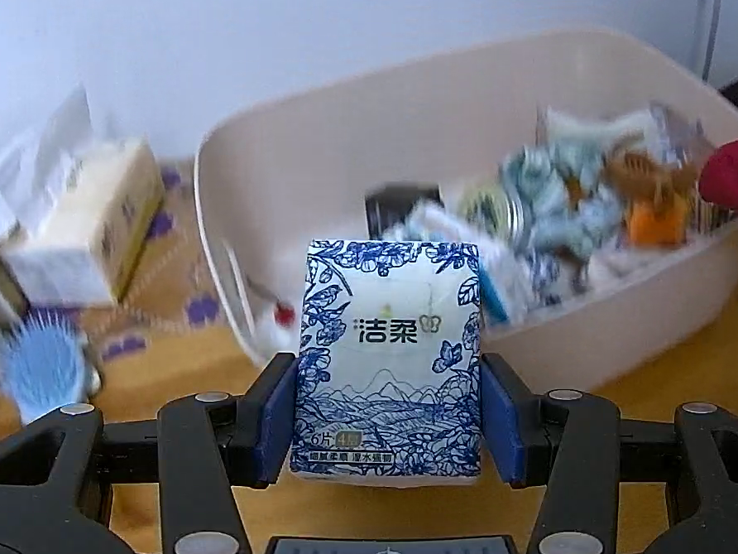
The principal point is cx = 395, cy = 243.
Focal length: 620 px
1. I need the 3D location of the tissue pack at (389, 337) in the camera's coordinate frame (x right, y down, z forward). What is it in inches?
-0.1, 1.0, 5.4
